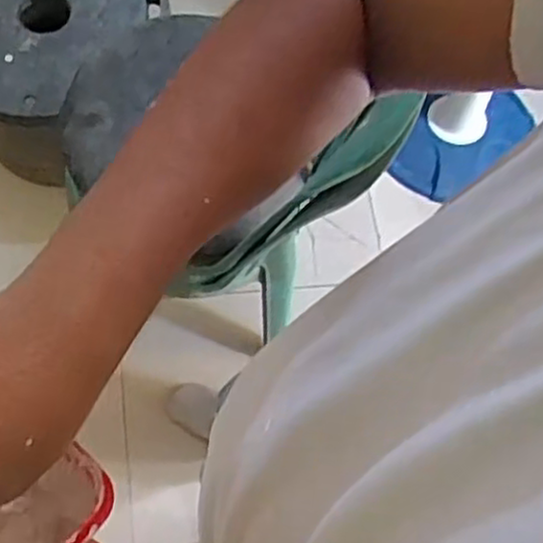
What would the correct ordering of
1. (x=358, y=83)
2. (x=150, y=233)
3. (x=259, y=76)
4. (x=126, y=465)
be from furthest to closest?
(x=126, y=465), (x=358, y=83), (x=259, y=76), (x=150, y=233)

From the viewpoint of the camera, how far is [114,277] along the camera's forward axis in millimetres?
288

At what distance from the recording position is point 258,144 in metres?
0.333

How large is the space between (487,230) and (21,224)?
4.874 ft

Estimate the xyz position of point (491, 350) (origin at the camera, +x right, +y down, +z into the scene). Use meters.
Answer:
(0.073, 0.028, 0.264)

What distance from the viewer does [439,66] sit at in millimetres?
352

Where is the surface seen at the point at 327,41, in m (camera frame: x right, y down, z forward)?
(0.023, -0.102, 0.341)

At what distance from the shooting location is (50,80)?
1361 mm

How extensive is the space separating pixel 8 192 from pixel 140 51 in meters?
0.673

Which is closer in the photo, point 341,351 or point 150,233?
point 150,233

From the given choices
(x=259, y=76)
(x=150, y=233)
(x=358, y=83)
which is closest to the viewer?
(x=150, y=233)

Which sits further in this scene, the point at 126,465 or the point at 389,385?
the point at 126,465

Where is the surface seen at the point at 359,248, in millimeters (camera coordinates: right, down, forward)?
(196, -50, 1770)

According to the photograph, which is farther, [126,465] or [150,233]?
[126,465]

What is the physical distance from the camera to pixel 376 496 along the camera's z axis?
0.957 ft

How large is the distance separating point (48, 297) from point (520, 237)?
0.173m

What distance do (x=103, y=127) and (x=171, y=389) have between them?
634 mm

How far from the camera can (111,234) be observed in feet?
0.958

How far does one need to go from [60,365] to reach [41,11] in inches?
52.84

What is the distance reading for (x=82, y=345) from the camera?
0.913 ft

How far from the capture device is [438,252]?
0.998 ft

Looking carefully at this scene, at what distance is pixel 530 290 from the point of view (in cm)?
25.2

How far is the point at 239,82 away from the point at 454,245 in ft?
0.383
